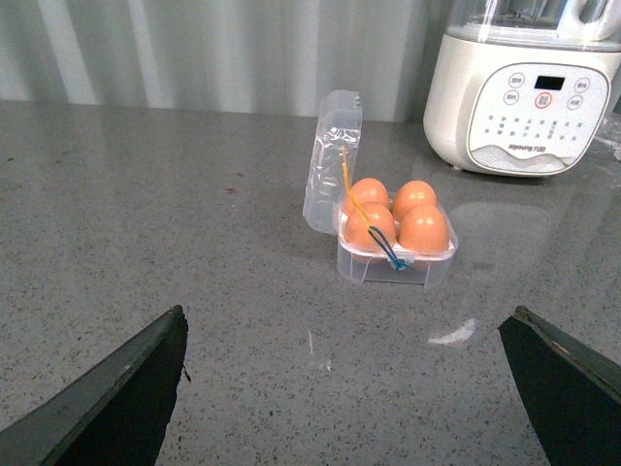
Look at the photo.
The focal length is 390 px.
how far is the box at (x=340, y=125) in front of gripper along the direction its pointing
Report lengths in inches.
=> approximately 7.4 inches
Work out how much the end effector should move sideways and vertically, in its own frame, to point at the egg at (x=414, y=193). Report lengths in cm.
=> 8.5 centimetres right / 6.8 centimetres down
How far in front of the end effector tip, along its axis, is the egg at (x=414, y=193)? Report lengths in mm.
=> approximately 240 millimetres
